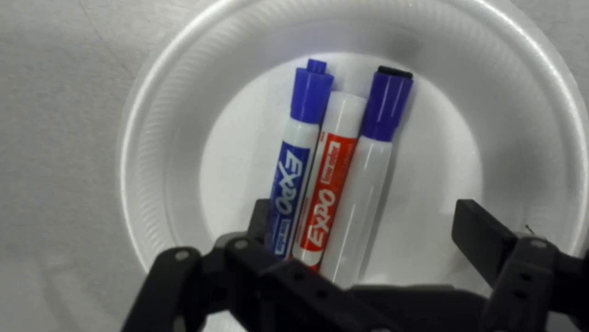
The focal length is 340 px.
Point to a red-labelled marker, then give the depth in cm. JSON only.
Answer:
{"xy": [326, 198], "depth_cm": 16.7}

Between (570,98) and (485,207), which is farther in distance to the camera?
(485,207)

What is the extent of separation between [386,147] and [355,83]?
3.5cm

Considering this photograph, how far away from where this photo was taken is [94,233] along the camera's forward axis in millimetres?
215

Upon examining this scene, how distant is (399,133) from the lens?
0.171 metres

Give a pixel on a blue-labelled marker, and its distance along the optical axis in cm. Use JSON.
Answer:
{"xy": [290, 175], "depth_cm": 16.5}

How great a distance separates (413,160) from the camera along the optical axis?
17.5 centimetres

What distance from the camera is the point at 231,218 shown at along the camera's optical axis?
19.7 centimetres

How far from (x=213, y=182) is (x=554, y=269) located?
0.156m

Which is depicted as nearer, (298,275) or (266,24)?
(298,275)

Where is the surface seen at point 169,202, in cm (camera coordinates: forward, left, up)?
(19.0, 7.2, -1.9)

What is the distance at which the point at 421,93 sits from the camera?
0.535ft

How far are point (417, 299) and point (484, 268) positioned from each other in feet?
0.191

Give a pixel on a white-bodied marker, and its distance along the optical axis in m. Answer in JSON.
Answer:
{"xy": [364, 193], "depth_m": 0.167}

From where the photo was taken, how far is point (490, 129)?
0.160 meters

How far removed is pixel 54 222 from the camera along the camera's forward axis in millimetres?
216

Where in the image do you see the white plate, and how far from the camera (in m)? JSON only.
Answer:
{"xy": [423, 184], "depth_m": 0.178}

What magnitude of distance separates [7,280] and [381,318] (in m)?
0.277

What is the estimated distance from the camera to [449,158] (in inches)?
6.76

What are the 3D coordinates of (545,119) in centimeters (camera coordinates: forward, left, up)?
(14.3, -10.5, 2.0)
